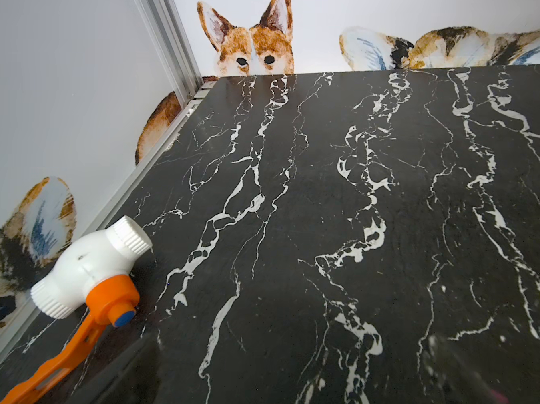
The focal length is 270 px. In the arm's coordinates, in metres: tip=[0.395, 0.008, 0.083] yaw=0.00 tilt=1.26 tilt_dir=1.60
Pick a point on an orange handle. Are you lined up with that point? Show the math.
Orange handle: pixel (64, 363)
Going straight down, the gripper lands at: (310, 395)
Error right in the image ≈ -0.144 m
Error up in the image ≈ 0.016 m
Image right, in the arm's axes = (cos(yaw), sin(yaw)) = (cos(0.00), sin(0.00)) = (1.000, 0.000)
Image up, in the arm's axes = (-sin(yaw), cos(yaw)) = (0.000, 1.000)
Move = error right × image right + error up × image up = -0.144 × (1.000, 0.000) + 0.016 × (0.000, 1.000) = (-0.144, 0.016) m
Goal = tip + move = (0.395, 0.008) + (-0.144, 0.016) = (0.251, 0.024) m
Length of the move = √((-0.144)² + 0.016²) = 0.145 m
Lined up (within 0.02 m)? 0.145 ≥ 0.02, so no
